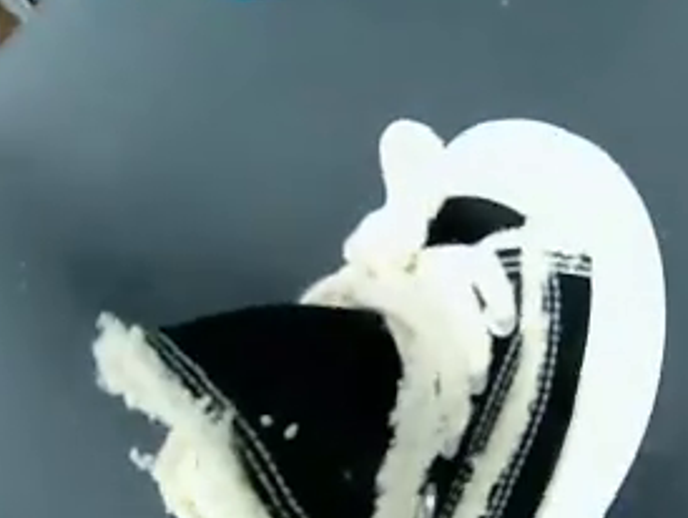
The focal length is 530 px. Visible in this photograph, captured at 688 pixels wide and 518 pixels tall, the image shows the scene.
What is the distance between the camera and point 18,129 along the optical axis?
408mm

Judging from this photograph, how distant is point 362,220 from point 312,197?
32 mm

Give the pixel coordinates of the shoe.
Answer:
(521, 385)

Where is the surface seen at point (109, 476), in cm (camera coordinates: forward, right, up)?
(25.3, -13.3, -11.3)

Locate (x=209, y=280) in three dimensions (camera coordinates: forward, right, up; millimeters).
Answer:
(276, -72, -10)

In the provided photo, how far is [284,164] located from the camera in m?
0.29

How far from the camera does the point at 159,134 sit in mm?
333

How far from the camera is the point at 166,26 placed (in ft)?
1.26

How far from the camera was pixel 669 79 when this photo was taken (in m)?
0.25

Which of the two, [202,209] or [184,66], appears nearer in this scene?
[202,209]

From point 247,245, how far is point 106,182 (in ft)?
0.44

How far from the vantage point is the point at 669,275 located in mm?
210

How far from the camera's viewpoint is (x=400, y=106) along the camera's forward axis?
0.931ft

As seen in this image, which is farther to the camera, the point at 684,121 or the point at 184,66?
the point at 184,66

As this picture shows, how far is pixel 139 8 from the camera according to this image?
16.36 inches

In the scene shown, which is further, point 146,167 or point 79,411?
point 146,167

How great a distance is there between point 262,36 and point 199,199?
130 millimetres

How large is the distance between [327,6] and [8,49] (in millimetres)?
419
